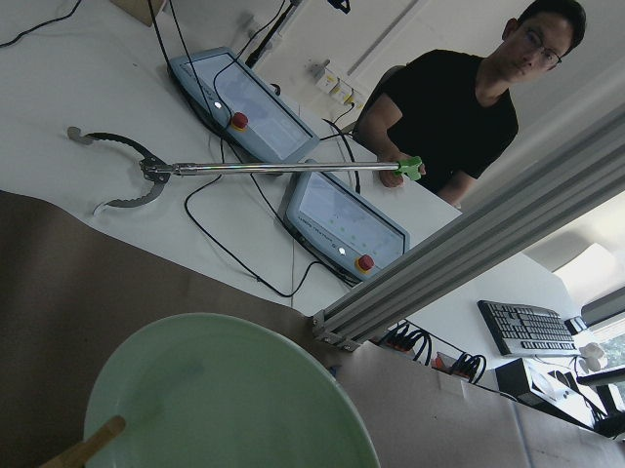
what is distance of the point at column 487, row 370 to the camera
Give it in metres.
1.00 m
What depth does the camera see the operator @ column 458, row 107 at (metres)?
1.47 m
If you stretched a string from the operator @ column 458, row 107 straight to the plate @ column 225, row 400, how long would it be (metres)?
1.42 m
